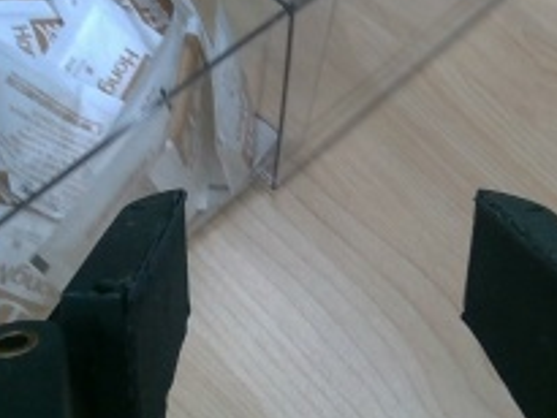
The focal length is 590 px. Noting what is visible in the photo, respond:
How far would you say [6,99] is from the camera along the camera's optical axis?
0.18m

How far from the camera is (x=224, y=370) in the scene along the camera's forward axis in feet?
0.74

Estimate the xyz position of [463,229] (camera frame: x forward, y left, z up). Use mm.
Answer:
(258, -81, -9)

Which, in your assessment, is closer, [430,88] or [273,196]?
[273,196]

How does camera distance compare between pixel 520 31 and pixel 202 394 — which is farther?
pixel 520 31

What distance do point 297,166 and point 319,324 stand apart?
0.07 m

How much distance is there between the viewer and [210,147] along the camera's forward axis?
0.22 meters

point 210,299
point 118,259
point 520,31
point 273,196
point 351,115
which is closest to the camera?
point 118,259

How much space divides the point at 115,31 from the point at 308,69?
7.3cm

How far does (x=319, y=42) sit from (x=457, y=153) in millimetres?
111

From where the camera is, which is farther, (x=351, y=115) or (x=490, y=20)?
(x=490, y=20)

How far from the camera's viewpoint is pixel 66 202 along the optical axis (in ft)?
0.58

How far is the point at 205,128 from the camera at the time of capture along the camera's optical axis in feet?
0.69

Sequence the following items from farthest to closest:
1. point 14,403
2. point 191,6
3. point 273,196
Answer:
1. point 273,196
2. point 191,6
3. point 14,403

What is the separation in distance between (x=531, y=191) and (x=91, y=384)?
0.790 ft

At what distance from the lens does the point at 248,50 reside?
0.18 metres

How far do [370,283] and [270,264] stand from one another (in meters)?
0.04

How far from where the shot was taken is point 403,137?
0.908 feet

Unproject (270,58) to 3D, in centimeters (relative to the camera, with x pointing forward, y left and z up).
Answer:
(18.6, 0.3, 4.8)

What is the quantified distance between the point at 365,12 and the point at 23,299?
0.15 meters

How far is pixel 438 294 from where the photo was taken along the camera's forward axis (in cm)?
24.4

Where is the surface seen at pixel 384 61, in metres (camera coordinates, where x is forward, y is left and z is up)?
(0.295, -0.053, 0.075)

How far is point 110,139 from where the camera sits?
180 millimetres
